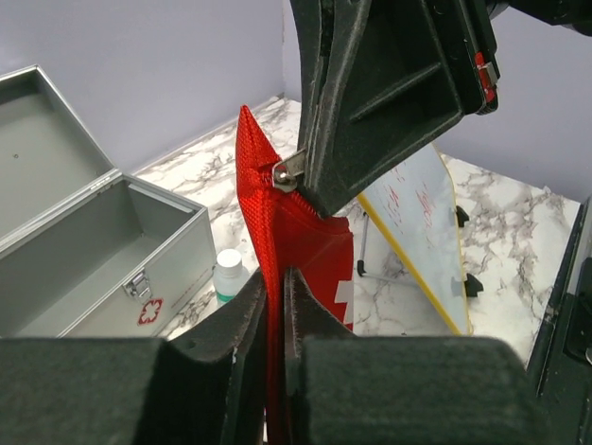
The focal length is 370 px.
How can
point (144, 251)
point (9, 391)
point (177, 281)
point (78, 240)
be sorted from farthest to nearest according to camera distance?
1. point (144, 251)
2. point (78, 240)
3. point (177, 281)
4. point (9, 391)

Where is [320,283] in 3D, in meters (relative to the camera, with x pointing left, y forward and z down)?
(-0.011, 0.169, 0.028)

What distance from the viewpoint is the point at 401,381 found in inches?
1.22

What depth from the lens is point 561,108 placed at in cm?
66.5

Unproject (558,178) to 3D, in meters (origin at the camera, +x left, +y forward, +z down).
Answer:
(-0.521, 0.729, -0.087)

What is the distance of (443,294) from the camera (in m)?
0.420

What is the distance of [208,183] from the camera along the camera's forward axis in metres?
0.708

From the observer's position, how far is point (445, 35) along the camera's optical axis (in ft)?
0.484

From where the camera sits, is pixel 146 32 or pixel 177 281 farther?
pixel 146 32

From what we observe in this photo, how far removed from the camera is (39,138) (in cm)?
48.8

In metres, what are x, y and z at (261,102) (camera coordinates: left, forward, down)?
(0.090, 0.973, -0.313)

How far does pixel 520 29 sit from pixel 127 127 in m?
0.722

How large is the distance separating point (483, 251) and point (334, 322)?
57.6 cm

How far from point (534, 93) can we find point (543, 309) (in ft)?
1.334

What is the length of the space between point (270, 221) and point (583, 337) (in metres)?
0.530

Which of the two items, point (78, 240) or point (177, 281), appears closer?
point (177, 281)

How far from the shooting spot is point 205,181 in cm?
71.3

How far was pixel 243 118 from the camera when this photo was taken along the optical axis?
12.9 centimetres

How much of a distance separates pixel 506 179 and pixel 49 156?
2.587ft

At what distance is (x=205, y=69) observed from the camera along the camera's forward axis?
77.9 cm

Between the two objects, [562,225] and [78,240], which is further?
[562,225]

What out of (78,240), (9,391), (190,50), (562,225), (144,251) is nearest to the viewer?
(9,391)

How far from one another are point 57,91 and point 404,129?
0.505 meters
